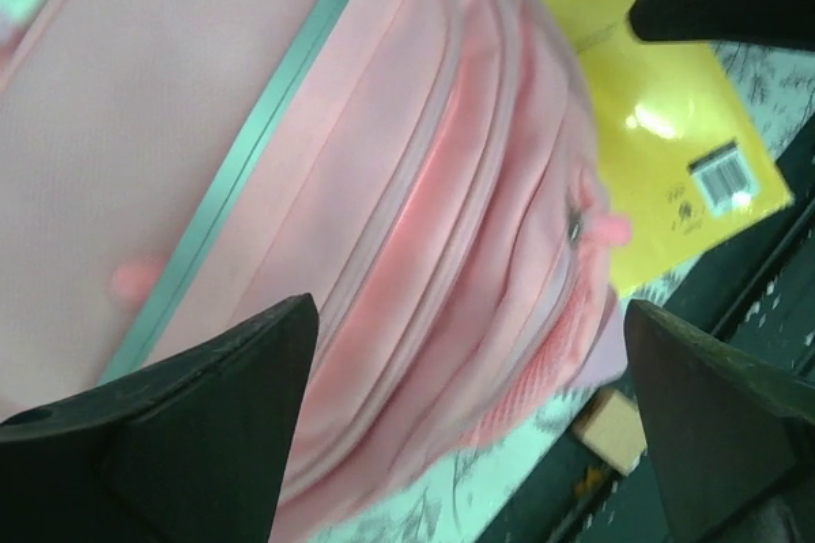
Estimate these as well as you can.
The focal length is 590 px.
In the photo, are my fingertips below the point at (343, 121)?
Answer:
yes
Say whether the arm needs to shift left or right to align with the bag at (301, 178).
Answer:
left
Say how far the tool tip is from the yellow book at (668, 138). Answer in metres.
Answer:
0.213
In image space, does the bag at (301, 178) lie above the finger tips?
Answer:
yes
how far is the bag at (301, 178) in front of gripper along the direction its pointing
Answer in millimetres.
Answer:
67
